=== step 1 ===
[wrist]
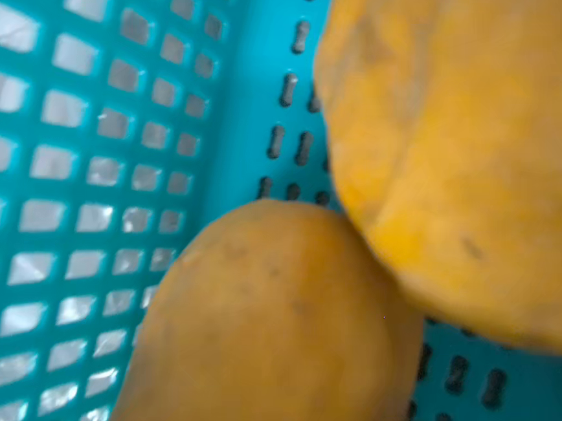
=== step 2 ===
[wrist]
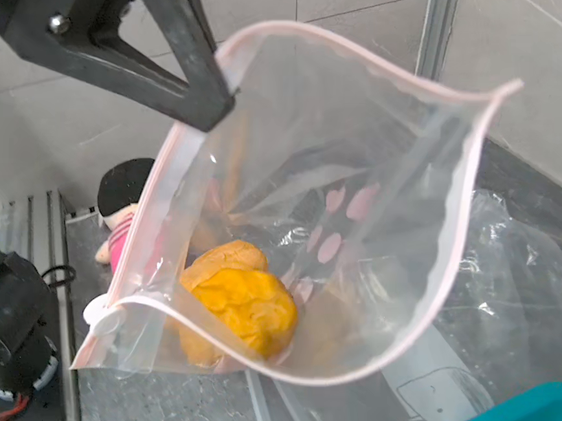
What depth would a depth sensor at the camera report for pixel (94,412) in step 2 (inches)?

~17 inches

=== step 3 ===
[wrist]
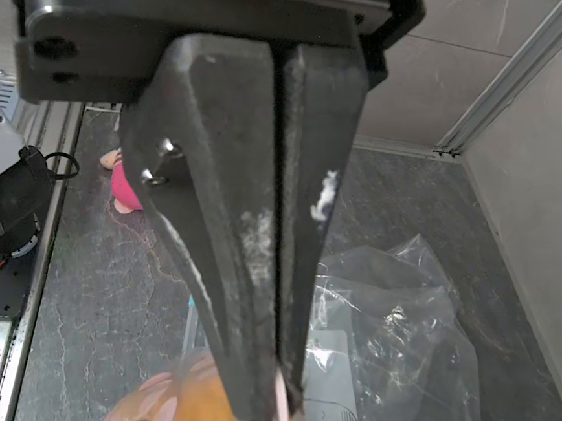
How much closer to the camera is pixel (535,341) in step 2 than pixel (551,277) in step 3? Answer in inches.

11 inches

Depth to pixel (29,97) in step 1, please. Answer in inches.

~3 inches

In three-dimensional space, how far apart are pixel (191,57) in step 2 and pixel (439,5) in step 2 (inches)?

~31 inches

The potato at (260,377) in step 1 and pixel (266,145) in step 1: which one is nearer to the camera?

the potato at (260,377) in step 1

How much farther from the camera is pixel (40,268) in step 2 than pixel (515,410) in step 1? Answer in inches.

18 inches

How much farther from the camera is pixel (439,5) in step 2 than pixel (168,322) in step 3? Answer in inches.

11 inches

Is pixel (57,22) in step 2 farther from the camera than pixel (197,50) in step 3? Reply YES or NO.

YES

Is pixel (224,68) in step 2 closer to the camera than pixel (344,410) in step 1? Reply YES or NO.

NO

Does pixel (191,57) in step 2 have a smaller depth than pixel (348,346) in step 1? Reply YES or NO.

NO

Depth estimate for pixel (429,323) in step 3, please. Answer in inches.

~21 inches

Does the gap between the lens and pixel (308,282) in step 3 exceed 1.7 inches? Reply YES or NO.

YES

